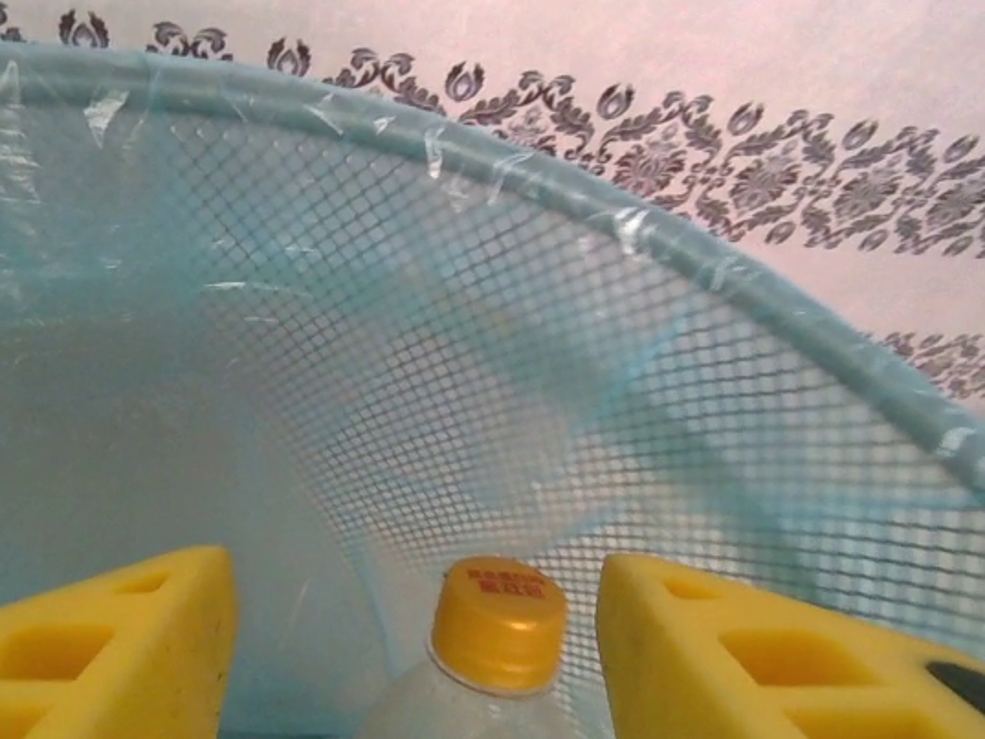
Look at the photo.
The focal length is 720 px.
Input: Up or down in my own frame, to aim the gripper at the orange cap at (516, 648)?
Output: Down
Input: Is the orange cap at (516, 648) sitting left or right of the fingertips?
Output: Right
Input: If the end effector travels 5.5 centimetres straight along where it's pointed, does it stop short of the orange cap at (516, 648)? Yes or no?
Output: No
